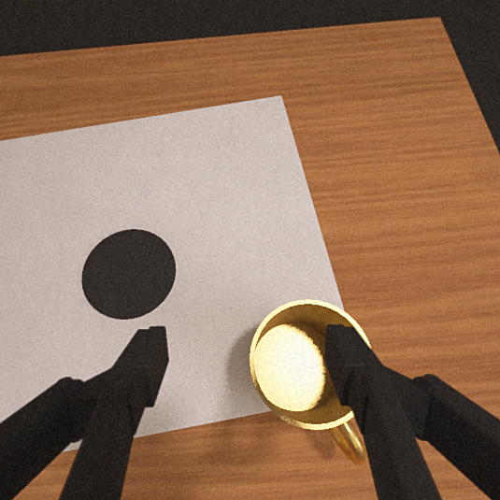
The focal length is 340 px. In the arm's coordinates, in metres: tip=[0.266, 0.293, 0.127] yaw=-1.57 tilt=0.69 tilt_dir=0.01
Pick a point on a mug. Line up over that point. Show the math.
Mug: at (304, 371)
Spot straight below the gripper: (248, 363)
Error right in the image ≈ 0.053 m
Error up in the image ≈ -0.007 m
Image right, in the arm's axes = (cos(yaw), sin(yaw)) = (cos(-1.57), sin(-1.57)) = (0.001, -1.000)
Image up, in the arm's axes = (-sin(yaw), cos(yaw)) = (1.000, 0.001)
Move = error right × image right + error up × image up = 0.053 × (0.001, -1.000) + (-0.007) × (1.000, 0.001) = (-0.007, -0.053) m
Target = tip + move = (0.266, 0.293) + (-0.007, -0.053) = (0.259, 0.240) m
Length of the move = √((-0.007)² + (-0.053)²) = 0.053 m
Lined up before the move (within 0.02 m)? 0.053 ≥ 0.02, so no
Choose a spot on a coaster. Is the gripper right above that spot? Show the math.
Coaster: at (128, 274)
Spot straight below the gripper: (248, 363)
Error right in the image ≈ -0.124 m
Error up in the image ≈ 0.090 m
Image right, in the arm's axes = (cos(yaw), sin(yaw)) = (cos(-1.57), sin(-1.57)) = (0.001, -1.000)
Image up, in the arm's axes = (-sin(yaw), cos(yaw)) = (1.000, 0.001)
Move = error right × image right + error up × image up = -0.124 × (0.001, -1.000) + 0.090 × (1.000, 0.001) = (0.090, 0.124) m
Target = tip + move = (0.266, 0.293) + (0.090, 0.124) = (0.356, 0.417) m
Length of the move = √(0.090² + 0.124²) = 0.153 m
Lined up (within 0.02 m)? 0.153 ≥ 0.02, so no
